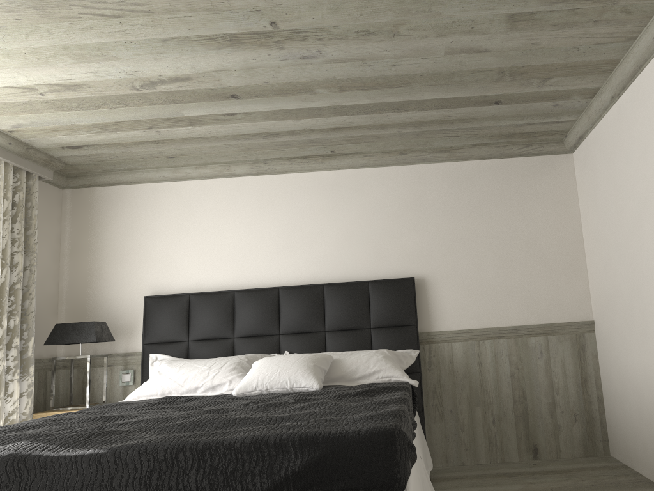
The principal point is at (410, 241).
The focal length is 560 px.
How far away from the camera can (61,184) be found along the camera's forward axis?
5.14 metres

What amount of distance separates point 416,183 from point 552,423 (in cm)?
244

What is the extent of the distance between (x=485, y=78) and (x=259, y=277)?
2.69 meters

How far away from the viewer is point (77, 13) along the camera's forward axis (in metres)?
2.76

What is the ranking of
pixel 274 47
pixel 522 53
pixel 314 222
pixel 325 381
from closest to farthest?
1. pixel 274 47
2. pixel 522 53
3. pixel 325 381
4. pixel 314 222

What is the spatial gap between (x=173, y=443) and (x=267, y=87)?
239cm

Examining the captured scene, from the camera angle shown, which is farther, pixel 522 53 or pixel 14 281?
pixel 14 281

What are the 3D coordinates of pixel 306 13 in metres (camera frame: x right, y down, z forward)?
(-0.54, -1.18, 2.89)

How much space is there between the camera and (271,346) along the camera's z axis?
15.8 ft

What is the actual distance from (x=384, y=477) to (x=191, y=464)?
70cm

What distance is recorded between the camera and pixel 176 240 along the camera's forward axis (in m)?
5.14

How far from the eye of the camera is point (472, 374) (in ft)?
16.1

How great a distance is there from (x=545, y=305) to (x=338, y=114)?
2.45 meters

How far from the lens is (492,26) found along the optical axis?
314cm

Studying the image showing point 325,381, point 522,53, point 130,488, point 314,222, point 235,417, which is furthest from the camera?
point 314,222

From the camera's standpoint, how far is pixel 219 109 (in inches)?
156

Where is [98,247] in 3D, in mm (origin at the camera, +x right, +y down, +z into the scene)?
(-2873, 53, 5138)

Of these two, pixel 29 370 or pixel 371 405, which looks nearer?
pixel 371 405

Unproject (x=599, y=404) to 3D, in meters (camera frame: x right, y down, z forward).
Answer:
(1.63, 1.41, 4.84)

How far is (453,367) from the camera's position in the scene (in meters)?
4.91

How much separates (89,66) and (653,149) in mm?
3445

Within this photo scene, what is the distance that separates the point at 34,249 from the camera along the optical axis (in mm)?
4542

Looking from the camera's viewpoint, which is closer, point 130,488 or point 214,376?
point 130,488
